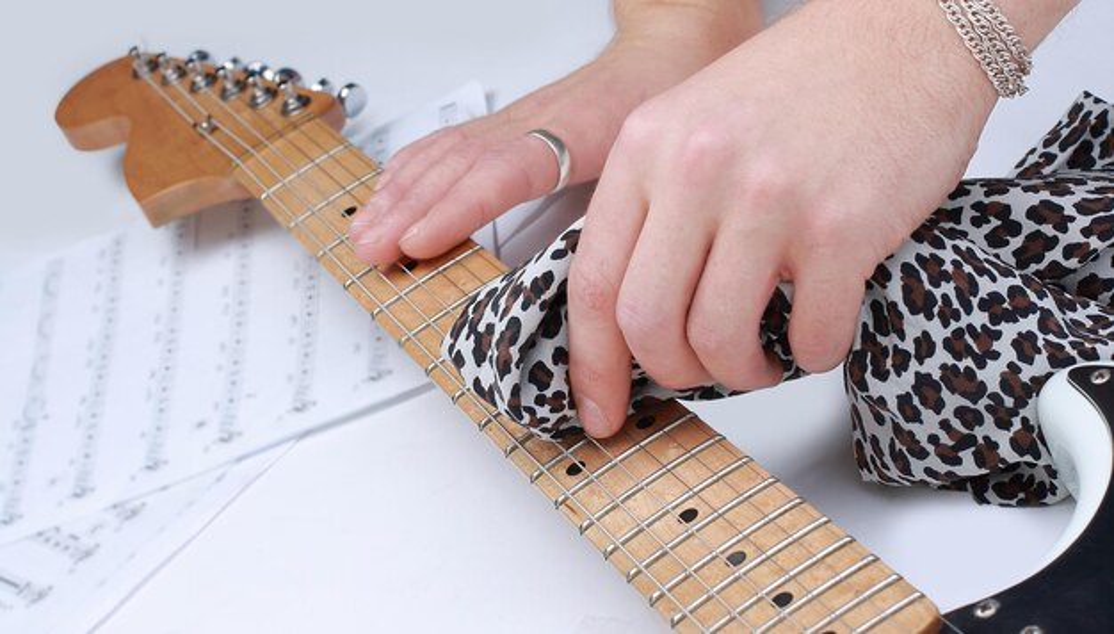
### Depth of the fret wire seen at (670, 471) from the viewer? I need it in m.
0.666

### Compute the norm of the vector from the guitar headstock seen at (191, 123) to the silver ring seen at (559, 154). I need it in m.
0.170

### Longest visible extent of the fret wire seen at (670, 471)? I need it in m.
0.053

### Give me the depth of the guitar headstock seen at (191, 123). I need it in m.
0.915

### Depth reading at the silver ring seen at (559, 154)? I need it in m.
0.834

